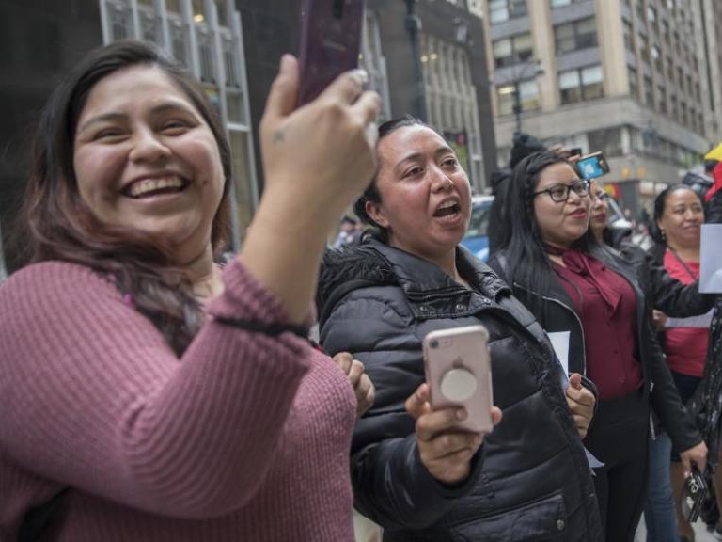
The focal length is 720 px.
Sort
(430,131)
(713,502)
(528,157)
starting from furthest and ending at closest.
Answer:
(713,502) → (528,157) → (430,131)

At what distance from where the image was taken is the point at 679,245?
4888 millimetres

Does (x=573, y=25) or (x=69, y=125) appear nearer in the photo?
(x=69, y=125)

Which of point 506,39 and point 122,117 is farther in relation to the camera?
point 506,39

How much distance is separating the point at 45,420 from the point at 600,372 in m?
2.71

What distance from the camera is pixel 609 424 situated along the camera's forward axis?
10.3ft

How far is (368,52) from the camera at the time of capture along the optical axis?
77.9 ft

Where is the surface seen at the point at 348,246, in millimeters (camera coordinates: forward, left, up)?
(2508, 44, 87)

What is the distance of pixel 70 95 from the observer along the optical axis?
128 cm

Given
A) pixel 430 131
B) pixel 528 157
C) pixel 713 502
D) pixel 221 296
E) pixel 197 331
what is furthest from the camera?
pixel 713 502

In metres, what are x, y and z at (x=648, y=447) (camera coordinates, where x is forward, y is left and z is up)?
(3.26, -1.31, -0.80)

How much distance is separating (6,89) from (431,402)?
45.3 ft

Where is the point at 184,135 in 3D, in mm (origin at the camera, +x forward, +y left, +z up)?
(1260, 310, 237)

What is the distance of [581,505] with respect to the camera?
2144mm

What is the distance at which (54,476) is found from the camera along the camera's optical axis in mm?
973

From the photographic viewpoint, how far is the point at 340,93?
893 millimetres

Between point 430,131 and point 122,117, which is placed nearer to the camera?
point 122,117

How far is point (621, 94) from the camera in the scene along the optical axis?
44.3 meters

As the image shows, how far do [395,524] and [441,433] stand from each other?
0.50 metres

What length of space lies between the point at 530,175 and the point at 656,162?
162 feet

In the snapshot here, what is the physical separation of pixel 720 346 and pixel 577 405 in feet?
6.63

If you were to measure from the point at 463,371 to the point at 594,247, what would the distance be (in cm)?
260

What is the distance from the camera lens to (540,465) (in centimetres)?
206
